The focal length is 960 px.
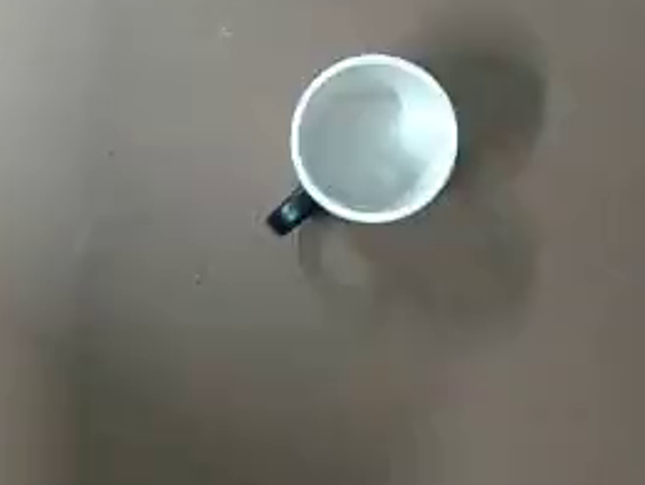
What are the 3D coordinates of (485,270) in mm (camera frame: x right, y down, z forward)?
(106, 19, 635)

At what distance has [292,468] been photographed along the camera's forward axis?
2.074ft

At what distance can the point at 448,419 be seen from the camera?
63.6 cm

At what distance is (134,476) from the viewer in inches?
24.69

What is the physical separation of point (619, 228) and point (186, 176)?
0.937 feet

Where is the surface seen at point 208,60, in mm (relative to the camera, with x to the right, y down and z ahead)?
(-75, -118, 622)

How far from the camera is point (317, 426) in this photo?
0.632 m

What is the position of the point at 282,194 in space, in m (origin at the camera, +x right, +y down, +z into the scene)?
(-0.026, -0.031, 0.627)

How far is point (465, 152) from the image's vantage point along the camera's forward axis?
63.2 cm

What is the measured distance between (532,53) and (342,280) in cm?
19.3

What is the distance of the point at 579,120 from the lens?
63.5 centimetres

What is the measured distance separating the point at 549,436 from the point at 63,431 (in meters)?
0.322

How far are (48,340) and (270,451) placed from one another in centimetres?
16.4

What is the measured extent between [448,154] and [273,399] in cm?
20.0

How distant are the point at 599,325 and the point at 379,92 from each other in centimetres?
21.1

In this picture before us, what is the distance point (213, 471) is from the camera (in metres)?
0.630

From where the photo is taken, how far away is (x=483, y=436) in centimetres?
63.8

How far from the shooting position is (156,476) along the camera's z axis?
62.8 cm
